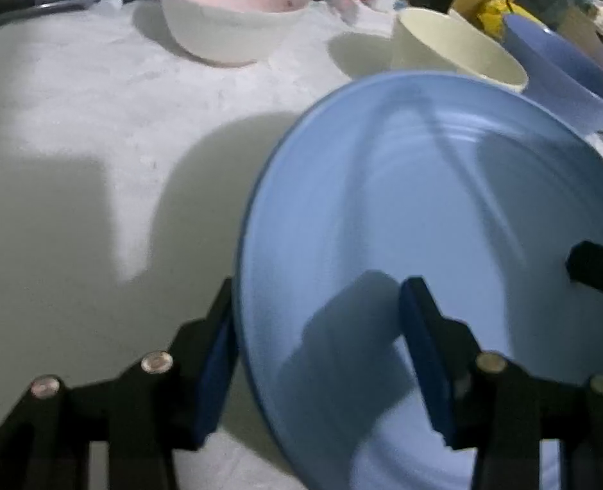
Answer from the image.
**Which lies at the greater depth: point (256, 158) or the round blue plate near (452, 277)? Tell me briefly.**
Point (256, 158), I'd say.

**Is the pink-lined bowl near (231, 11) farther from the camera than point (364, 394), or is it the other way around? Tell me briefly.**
It's the pink-lined bowl near (231, 11).

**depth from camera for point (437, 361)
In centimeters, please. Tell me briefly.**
I'd say 8.6 cm.

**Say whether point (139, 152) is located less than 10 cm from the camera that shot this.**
no

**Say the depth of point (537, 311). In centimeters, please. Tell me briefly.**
Looks like 14.5 cm.

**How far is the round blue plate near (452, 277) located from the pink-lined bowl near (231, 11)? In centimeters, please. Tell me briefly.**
Looks like 19.7 cm.

